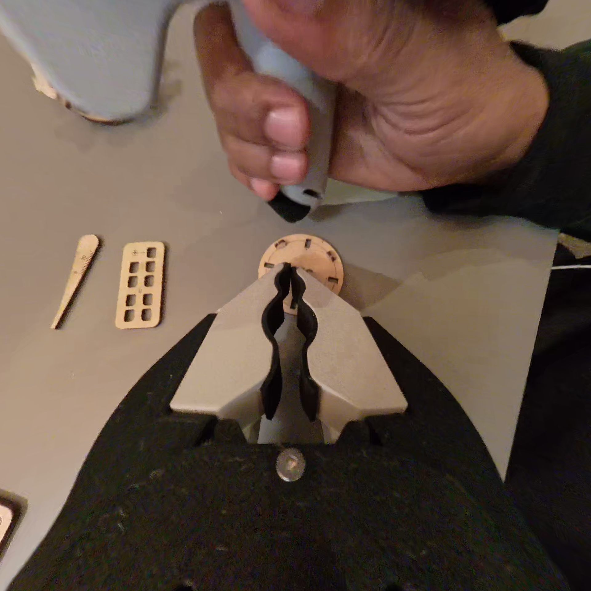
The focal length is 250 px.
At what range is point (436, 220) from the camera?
0.552 ft

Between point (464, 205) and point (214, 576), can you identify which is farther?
point (464, 205)

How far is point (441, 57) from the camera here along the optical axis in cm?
6.9

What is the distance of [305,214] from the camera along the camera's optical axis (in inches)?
5.20

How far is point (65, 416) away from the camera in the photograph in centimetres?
13.4

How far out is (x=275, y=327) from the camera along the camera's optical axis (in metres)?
0.105

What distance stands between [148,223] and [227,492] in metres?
0.167

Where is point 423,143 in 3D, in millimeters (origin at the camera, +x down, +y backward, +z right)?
(-56, -92, 47)

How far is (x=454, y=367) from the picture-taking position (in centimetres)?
14.6

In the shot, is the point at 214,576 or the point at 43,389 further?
the point at 43,389

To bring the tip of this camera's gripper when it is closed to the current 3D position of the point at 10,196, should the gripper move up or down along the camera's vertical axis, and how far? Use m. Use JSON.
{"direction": "up", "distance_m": 0.052}

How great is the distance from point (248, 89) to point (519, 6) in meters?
0.091

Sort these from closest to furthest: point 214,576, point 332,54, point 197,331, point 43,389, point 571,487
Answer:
point 214,576
point 332,54
point 197,331
point 571,487
point 43,389

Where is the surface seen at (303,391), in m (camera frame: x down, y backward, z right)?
(0.052, -0.135, 0.004)

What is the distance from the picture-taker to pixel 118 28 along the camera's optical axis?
0.051 metres

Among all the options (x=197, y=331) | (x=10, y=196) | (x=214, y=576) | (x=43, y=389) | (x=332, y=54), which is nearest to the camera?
(x=214, y=576)

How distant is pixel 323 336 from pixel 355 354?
1.2cm

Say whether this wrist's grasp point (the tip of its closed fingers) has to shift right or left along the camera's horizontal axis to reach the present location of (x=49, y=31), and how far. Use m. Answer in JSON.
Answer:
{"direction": "left", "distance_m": 0.048}

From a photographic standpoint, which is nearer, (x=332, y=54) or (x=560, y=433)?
(x=332, y=54)

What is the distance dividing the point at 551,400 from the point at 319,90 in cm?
19.0

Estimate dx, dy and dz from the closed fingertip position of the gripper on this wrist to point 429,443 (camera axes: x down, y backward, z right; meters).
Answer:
(0.049, 0.095, 0.031)

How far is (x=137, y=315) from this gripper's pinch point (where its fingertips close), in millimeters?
97

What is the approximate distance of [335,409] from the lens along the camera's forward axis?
6.8 centimetres

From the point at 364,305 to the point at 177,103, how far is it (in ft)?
0.666

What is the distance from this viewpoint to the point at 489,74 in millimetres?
79

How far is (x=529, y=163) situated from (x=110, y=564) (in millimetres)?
185

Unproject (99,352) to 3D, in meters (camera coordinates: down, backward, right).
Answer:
(0.033, -0.143, -0.113)
